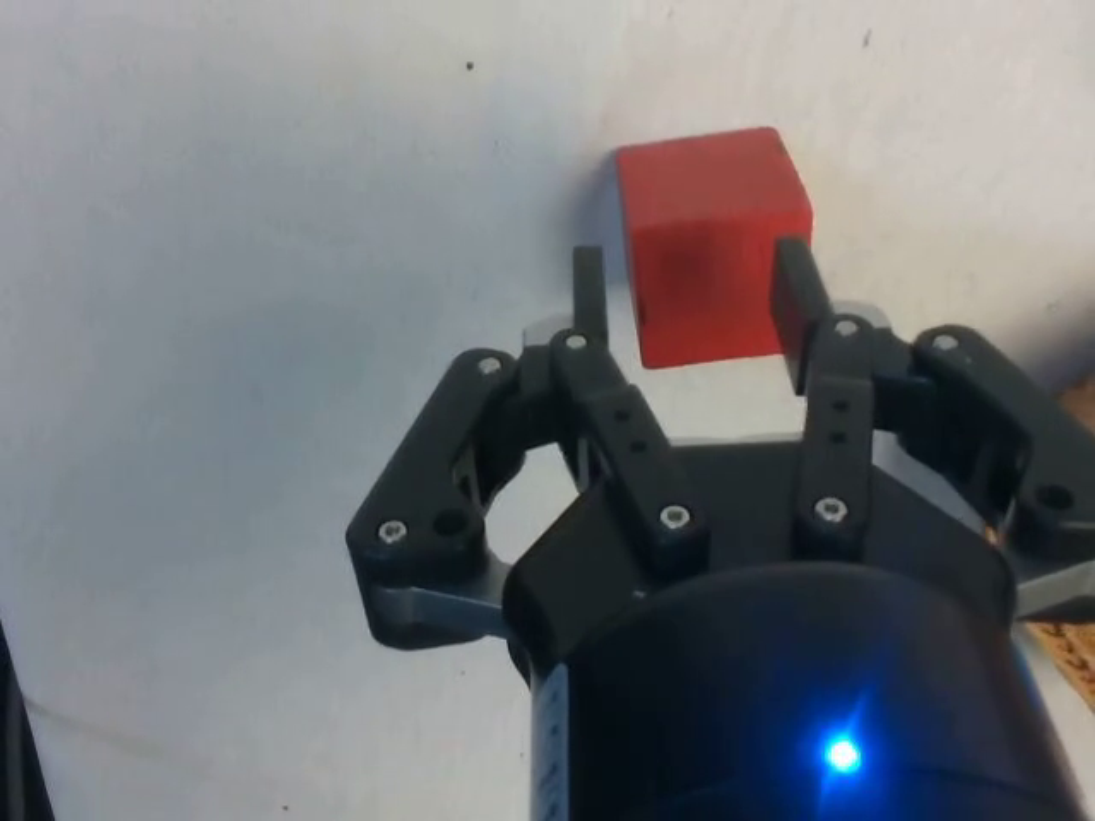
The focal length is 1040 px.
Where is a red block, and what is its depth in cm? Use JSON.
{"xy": [712, 240], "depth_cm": 27.7}
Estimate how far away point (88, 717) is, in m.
0.497
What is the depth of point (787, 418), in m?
0.392
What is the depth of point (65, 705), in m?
0.491
